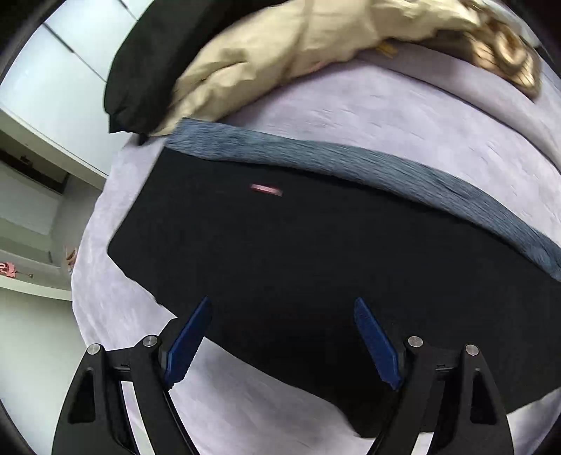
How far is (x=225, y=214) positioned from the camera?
181 mm

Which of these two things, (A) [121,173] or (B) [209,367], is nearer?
(B) [209,367]

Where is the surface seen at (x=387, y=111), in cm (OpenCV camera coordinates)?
(10.8, -12.6, 17.2)

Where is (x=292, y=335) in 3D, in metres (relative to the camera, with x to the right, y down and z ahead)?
(0.009, 0.071, 0.143)

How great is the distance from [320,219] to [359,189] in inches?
1.60

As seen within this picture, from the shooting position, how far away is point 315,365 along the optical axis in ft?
0.434

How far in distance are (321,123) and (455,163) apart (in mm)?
140

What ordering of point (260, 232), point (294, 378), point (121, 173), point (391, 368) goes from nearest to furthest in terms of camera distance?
point (391, 368) → point (294, 378) → point (260, 232) → point (121, 173)

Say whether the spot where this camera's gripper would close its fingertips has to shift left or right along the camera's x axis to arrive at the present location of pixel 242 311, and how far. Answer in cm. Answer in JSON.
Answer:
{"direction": "left", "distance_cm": 2.9}

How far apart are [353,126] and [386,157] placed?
0.051 m

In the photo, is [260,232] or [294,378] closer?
[294,378]

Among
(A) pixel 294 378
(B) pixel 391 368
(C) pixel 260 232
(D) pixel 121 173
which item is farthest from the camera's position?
(D) pixel 121 173

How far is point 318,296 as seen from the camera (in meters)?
0.146

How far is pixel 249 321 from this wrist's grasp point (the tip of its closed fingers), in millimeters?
45

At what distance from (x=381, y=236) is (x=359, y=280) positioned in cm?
3.6

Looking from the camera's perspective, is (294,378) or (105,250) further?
(105,250)

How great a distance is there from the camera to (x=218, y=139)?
194mm

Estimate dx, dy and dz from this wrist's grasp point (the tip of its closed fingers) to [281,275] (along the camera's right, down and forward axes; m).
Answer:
(0.001, -0.005, 0.027)

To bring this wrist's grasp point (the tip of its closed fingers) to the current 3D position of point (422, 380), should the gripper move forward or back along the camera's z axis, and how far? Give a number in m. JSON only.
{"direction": "back", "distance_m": 0.083}

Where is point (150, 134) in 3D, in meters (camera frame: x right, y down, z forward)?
(-0.180, -0.141, 0.233)

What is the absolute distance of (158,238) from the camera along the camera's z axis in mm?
197

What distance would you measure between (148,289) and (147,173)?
0.147 metres

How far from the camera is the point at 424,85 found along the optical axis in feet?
0.560

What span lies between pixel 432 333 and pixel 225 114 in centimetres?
28.6

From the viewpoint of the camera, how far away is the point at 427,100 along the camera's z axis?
16.6cm

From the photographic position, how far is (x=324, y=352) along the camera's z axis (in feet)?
0.438

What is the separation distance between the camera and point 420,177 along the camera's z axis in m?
0.139
